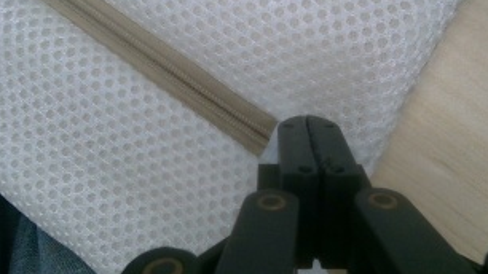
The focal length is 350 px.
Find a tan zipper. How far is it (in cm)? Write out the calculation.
Location: (243, 120)
Edge pixels: (106, 44), (125, 17)
Apparent size = √((125 − 106)² + (44 − 17)²) = 33 px
Real size ≈ 1.0 cm
Distance = focal length × real size / apparent size = 350 × 1.0 / 33 = 10.6 cm
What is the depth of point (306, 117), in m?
0.091
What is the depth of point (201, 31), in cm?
10.0
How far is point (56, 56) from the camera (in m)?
0.104
